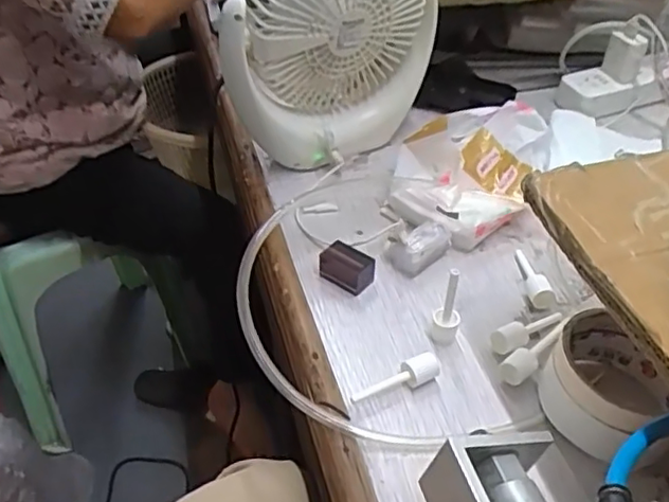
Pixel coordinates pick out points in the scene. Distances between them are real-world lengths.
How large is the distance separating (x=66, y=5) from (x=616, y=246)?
591 millimetres

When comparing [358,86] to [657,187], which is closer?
[657,187]

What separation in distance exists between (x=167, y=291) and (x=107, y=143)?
31.8 cm

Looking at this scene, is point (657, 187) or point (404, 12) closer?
point (657, 187)

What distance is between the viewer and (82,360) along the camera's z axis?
1390mm

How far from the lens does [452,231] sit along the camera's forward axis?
52.2 cm

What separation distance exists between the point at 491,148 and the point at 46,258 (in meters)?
0.713

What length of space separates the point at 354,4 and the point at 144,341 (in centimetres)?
104.7

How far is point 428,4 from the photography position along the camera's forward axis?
0.570 m

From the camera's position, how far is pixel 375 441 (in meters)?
0.392

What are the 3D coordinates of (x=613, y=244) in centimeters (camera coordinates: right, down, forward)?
(14.8, -0.4, 33.7)

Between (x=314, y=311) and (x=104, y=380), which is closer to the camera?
(x=314, y=311)

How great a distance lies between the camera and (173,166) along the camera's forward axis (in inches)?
40.68

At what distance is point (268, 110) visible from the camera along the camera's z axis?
0.563m

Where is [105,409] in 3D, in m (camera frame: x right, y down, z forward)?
(-0.500, 0.345, 1.392)

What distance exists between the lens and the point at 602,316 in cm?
41.3

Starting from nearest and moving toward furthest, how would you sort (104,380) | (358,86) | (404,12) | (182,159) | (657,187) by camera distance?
1. (657,187)
2. (404,12)
3. (358,86)
4. (182,159)
5. (104,380)

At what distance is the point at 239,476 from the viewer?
1.457 feet

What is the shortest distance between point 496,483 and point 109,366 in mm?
1254

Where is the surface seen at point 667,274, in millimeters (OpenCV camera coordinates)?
(165, 12, 313)

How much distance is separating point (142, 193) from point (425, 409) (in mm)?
652

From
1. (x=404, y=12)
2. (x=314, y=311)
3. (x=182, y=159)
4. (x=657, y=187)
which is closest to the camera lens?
(x=657, y=187)

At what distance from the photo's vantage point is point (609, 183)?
14.83 inches
